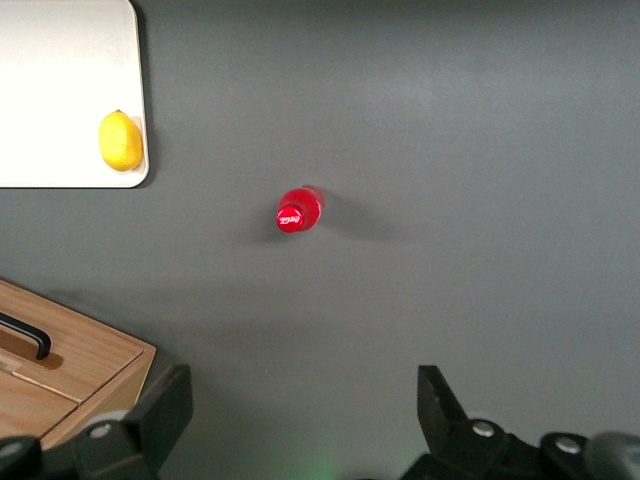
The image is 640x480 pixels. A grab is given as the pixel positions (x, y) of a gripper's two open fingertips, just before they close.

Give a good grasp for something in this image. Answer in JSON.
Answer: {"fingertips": [[280, 189], [313, 241]]}

